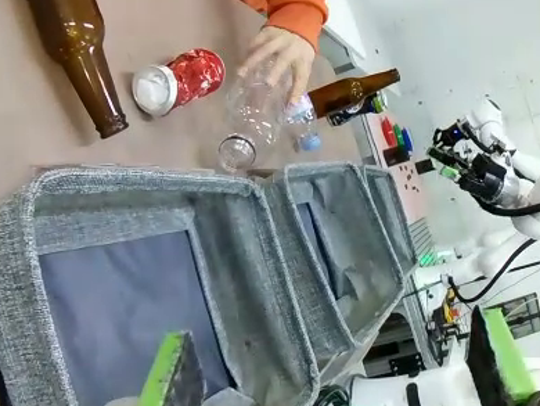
**Question:** whether the spot at pixel <36, 305> is farther from the viewer than the spot at pixel <486, 330>
[A] No
[B] Yes
**Answer:** B

**Question:** Is the camera more than 60 centimeters away from the spot at pixel <244, 275>?
[A] No
[B] Yes
**Answer:** A

**Question:** Say the depth of the spot at pixel <532, 306>.
[A] 252.4 centimeters
[B] 127.9 centimeters
**Answer:** A

**Question:** What's the z-distance of the spot at pixel <101, 92> from the camera?
[A] 64.9 centimeters
[B] 190.9 centimeters
[C] 37.8 centimeters
[D] 111.3 centimeters
**Answer:** C

**Question:** Please identify which of the spot at pixel <529, 284> and the spot at pixel <303, 117> is nearest the camera.
[A] the spot at pixel <303, 117>
[B] the spot at pixel <529, 284>
**Answer:** A

